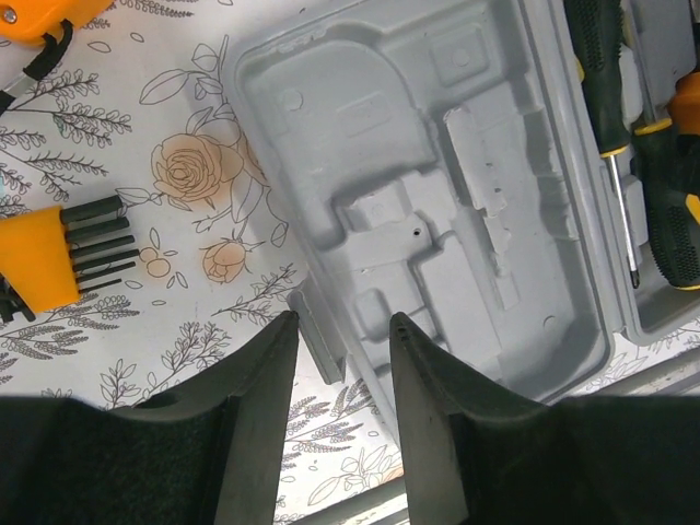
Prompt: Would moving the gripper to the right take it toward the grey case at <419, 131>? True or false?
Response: true

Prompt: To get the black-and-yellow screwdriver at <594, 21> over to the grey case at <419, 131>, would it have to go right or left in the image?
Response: left

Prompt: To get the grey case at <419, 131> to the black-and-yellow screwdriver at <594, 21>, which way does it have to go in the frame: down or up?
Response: up

